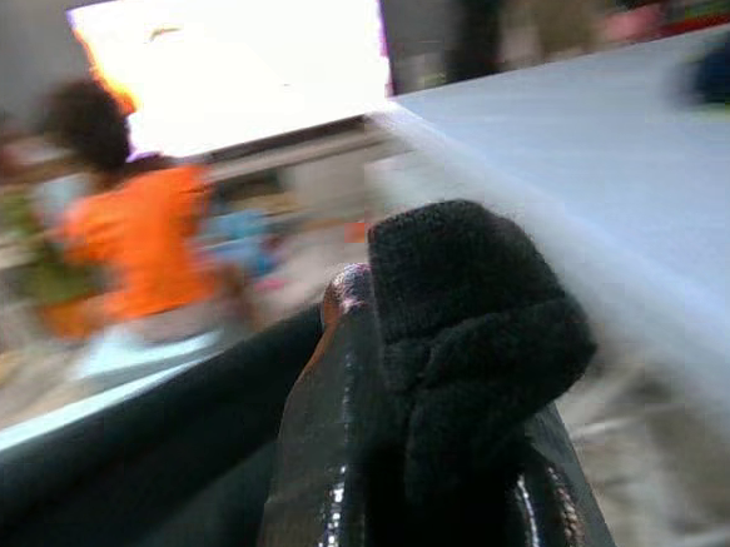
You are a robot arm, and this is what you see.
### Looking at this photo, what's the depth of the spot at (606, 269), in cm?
30.6

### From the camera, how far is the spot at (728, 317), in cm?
22.8

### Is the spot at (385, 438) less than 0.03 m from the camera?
no

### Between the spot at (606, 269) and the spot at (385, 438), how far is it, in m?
0.284

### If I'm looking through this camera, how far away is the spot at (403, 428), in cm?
6.1

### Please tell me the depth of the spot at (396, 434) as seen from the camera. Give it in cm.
6.1

